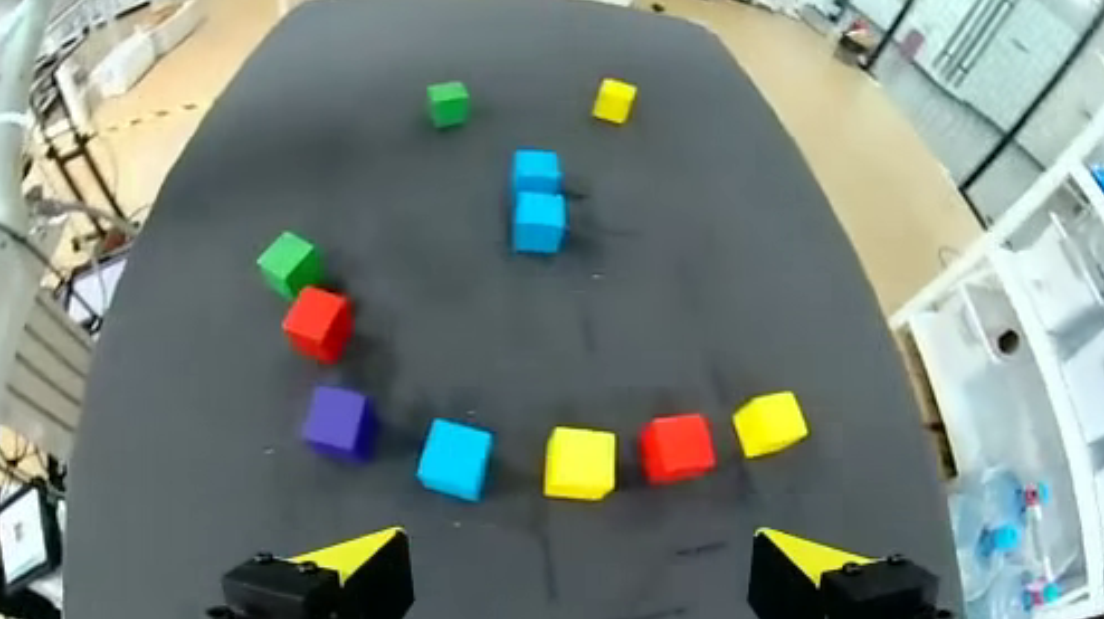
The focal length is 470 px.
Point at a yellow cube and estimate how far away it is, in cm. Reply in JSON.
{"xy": [579, 463], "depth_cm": 23.4}
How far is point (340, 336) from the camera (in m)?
0.25
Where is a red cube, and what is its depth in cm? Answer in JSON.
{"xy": [676, 443], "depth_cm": 25.1}
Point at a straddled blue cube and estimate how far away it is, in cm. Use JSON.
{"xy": [457, 448], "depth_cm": 22.1}
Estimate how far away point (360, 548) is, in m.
0.09
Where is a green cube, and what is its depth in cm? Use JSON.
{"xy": [287, 264], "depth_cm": 23.9}
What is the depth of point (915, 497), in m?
0.31
